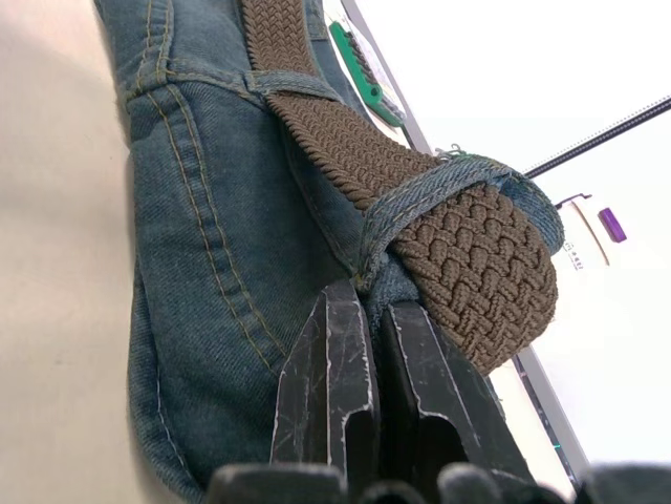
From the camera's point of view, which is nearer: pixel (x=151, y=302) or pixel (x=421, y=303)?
pixel (x=421, y=303)
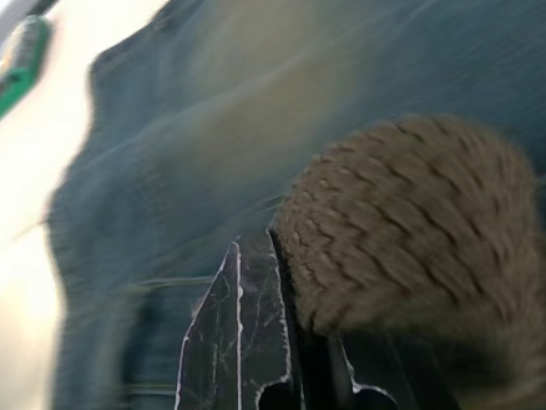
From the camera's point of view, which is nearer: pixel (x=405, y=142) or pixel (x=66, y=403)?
pixel (x=405, y=142)
